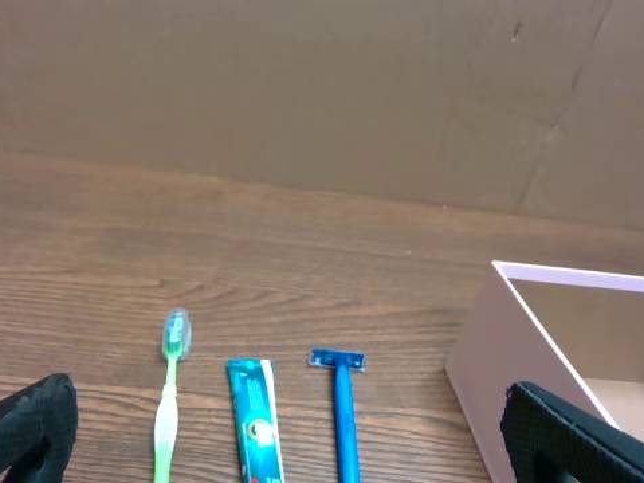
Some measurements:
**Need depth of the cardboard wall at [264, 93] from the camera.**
Approx. 21.5 inches

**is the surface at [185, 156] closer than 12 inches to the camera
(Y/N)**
N

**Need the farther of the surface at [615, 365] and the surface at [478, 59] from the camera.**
The surface at [478, 59]

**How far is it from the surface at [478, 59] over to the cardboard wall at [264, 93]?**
Approx. 10.5 inches

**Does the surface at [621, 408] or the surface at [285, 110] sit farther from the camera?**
The surface at [285, 110]

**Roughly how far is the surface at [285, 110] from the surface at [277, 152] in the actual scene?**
Approx. 2.2 inches

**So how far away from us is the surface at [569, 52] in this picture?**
Approx. 21.7 inches

